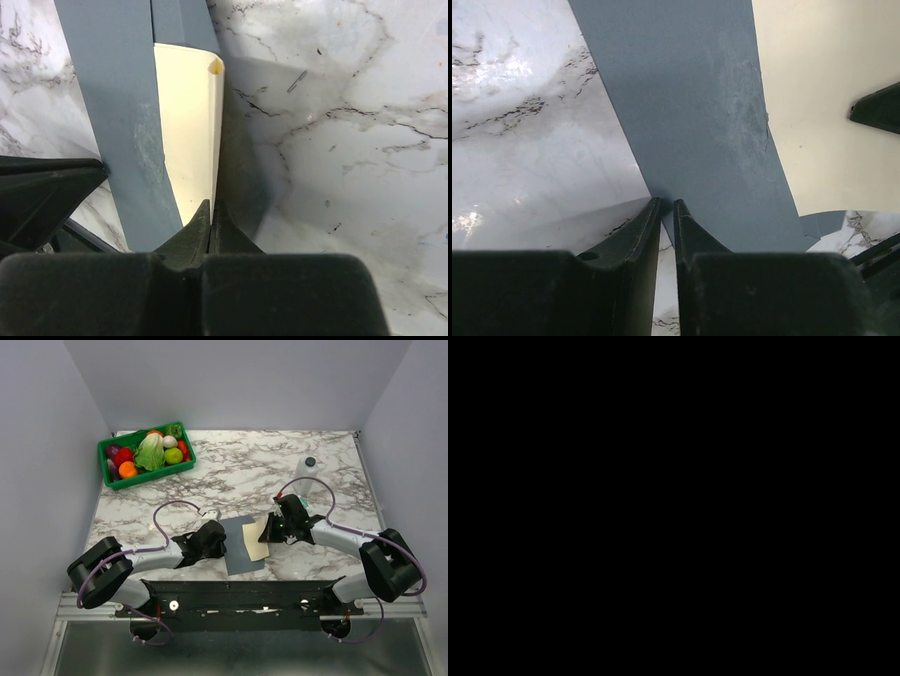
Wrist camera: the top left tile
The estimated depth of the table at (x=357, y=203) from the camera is 0.13 m.
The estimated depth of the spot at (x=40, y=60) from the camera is 0.23 m.
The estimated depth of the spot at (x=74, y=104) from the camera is 0.22 m.
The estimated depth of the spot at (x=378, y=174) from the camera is 0.12 m.
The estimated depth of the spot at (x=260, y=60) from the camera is 0.13 m.
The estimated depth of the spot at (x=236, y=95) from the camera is 0.14 m.
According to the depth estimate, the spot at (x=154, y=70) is 0.16 m from the camera.
